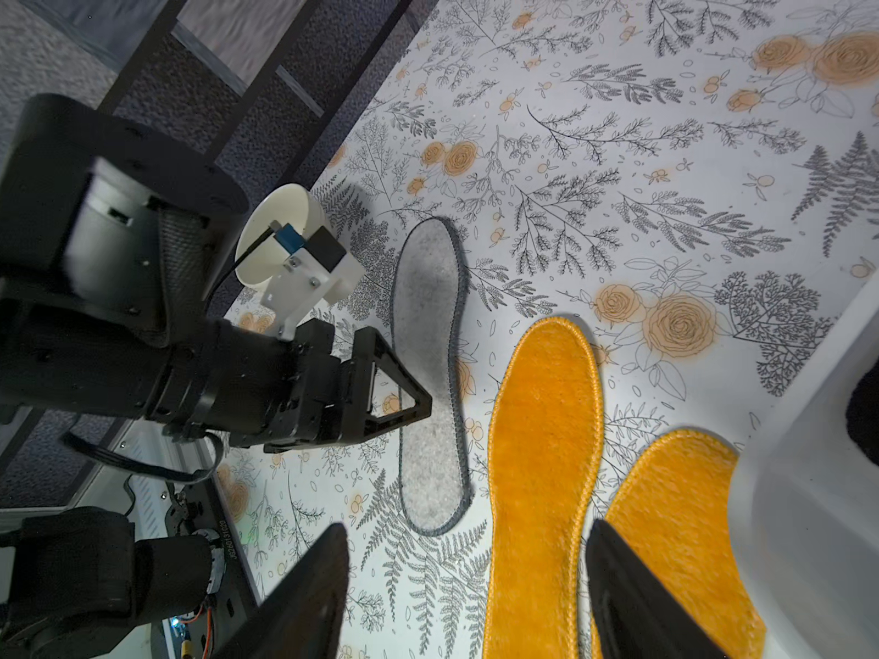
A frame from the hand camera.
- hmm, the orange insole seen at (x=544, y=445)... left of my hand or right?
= right
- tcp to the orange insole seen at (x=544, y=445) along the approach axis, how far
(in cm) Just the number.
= 13
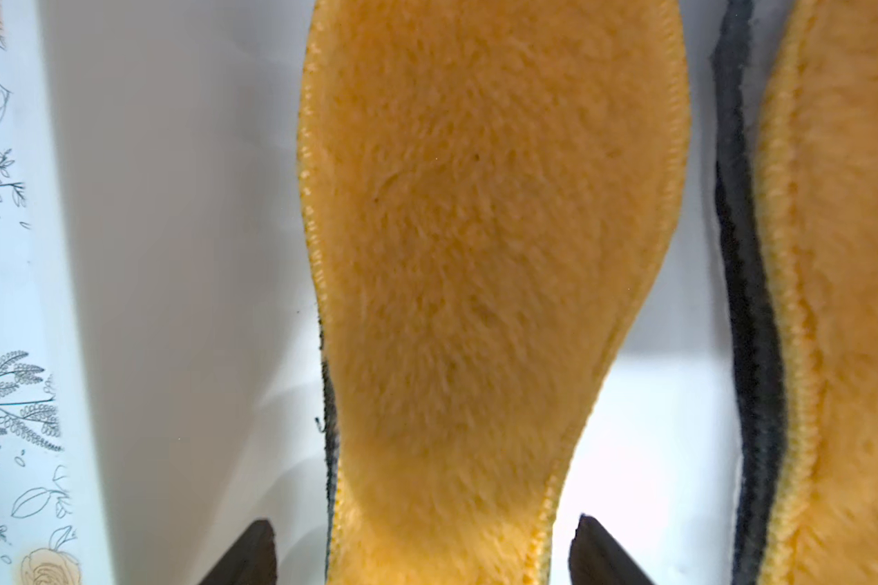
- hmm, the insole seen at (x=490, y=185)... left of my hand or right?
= right
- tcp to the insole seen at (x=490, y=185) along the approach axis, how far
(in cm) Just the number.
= 3
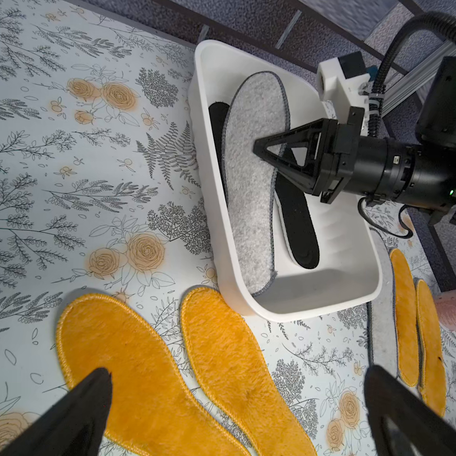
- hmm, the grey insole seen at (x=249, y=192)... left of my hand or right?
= right
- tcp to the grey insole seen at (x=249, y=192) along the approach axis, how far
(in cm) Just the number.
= 23
